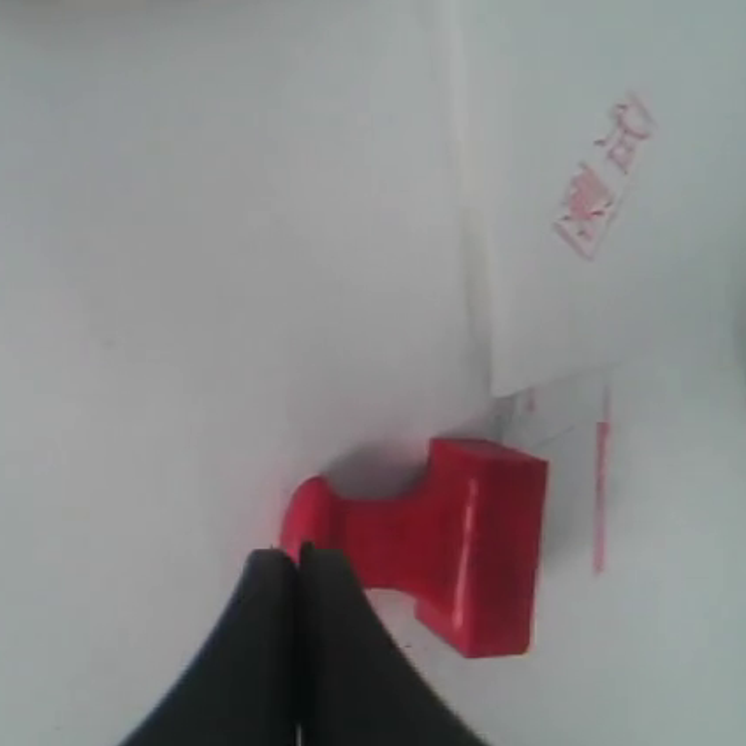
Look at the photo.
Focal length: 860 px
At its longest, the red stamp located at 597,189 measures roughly 4.0 centimeters.
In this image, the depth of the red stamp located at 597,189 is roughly 20.6 centimeters.
